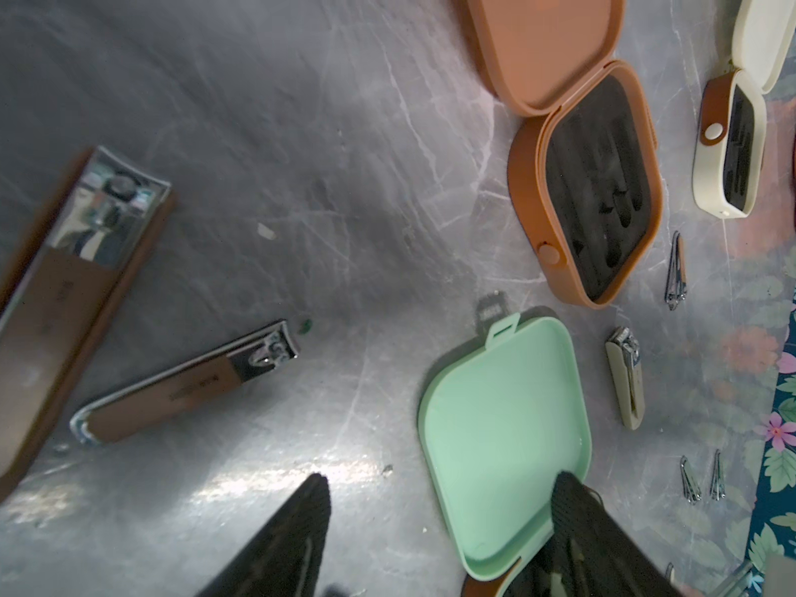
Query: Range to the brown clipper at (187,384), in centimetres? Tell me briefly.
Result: Along the camera's viewing axis, the brown clipper at (187,384) is 9.6 centimetres out.
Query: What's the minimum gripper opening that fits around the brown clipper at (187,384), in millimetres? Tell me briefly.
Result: The width of the brown clipper at (187,384) is 12 millimetres.
